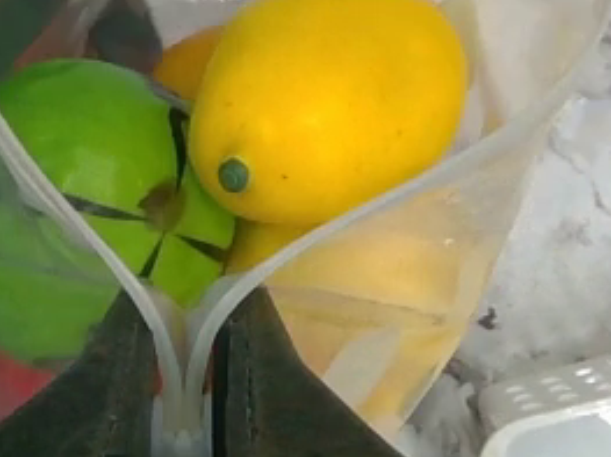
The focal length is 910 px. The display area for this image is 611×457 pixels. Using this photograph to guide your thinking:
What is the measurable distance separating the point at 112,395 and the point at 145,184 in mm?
114

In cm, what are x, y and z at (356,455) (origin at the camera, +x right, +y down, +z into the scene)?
(0.4, 1.9, 7.9)

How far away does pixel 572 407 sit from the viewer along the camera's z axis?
0.344 m

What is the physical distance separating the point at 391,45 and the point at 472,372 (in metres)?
0.254

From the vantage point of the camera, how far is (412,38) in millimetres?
200

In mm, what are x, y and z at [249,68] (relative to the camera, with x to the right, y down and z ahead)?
(-12, -34, 191)

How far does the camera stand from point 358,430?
0.085 meters

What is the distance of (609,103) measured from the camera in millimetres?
410

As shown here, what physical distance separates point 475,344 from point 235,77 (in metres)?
0.259

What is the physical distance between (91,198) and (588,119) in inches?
10.93

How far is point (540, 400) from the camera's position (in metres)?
0.368

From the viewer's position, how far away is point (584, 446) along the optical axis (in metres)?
0.418

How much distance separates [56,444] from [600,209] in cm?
36.8

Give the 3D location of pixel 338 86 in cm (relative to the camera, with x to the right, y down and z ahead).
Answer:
(0.7, -3.0, 19.0)

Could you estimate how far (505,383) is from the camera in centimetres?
40.8

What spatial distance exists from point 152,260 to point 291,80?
0.052 m

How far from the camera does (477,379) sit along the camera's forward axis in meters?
0.422

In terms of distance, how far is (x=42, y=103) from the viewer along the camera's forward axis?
0.198 metres
